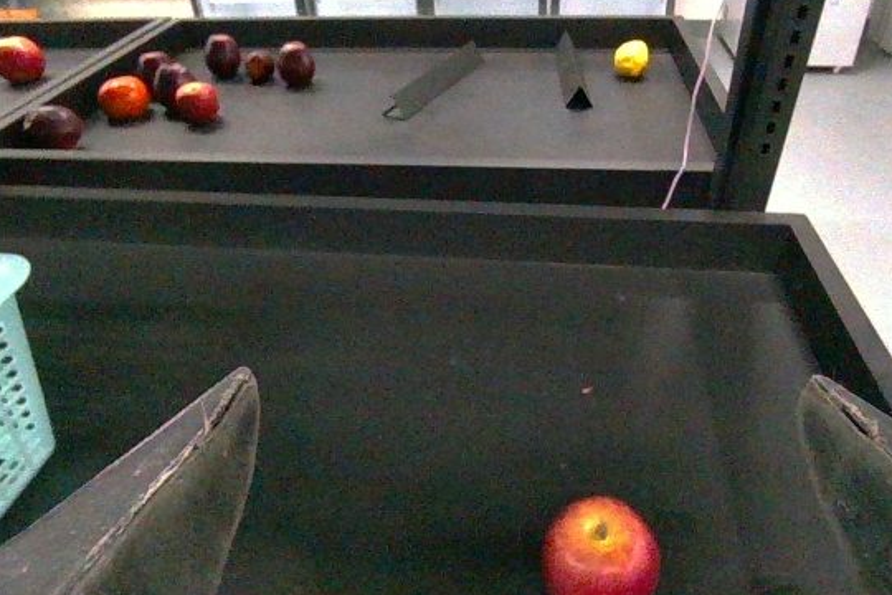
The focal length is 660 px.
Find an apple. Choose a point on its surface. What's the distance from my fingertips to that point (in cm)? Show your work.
Where the fingertips would meet: pixel (526, 396), depth: about 10.0 cm
Apple: pixel (602, 561), depth: about 42.6 cm
Forward = object depth - fingertip depth = 42.6 - 10.0 = 32.6 cm
Right of the fingertips: about 7.5 cm
Down from the fingertips: about 18.1 cm
Total distance = sqrt(forward^2 + right^2 + down^2) = sqrt(32.6^2 + 7.5^2 + 18.1^2) = 38.0 cm
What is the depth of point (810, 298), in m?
0.686
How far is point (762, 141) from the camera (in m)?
0.731
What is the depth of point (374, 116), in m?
1.209
